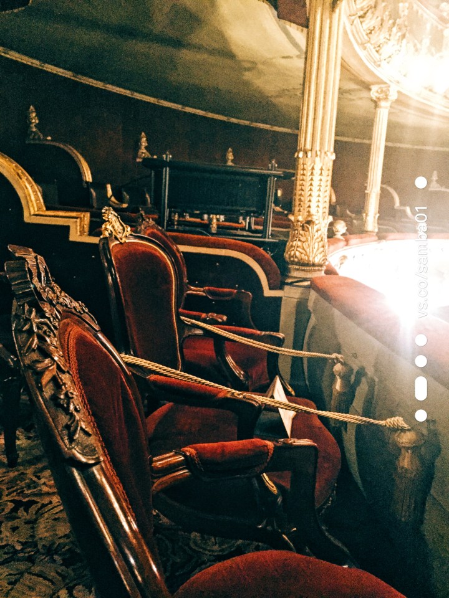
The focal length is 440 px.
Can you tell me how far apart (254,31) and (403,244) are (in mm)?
3983

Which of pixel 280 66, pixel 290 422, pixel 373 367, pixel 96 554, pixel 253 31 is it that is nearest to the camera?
pixel 96 554

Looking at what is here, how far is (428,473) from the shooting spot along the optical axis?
1362mm

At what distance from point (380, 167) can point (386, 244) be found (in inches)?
64.0

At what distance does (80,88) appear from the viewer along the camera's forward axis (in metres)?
7.39

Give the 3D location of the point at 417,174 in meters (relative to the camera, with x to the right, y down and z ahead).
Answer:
(6.21, -4.00, 14.22)

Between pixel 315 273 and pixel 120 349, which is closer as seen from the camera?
pixel 120 349

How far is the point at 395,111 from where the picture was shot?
10391mm

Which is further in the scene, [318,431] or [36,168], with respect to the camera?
[36,168]

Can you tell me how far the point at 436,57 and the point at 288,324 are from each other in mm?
7719

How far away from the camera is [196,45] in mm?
6594

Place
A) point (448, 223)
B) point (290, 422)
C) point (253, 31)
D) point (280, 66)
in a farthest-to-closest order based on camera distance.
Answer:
point (448, 223)
point (280, 66)
point (253, 31)
point (290, 422)

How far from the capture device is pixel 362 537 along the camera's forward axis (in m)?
1.76

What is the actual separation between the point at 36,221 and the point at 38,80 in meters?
5.11

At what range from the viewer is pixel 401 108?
10.0m

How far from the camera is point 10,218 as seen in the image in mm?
2773

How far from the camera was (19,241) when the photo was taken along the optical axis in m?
2.81

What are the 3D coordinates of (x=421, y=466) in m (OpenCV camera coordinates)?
(0.60, 0.51, 1.34)

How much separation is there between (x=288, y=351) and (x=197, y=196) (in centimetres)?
209

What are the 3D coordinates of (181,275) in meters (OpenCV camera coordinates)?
(-0.23, -0.13, 2.40)

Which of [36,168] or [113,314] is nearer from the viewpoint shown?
[113,314]

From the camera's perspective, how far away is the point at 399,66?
761 cm

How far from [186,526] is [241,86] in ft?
28.4
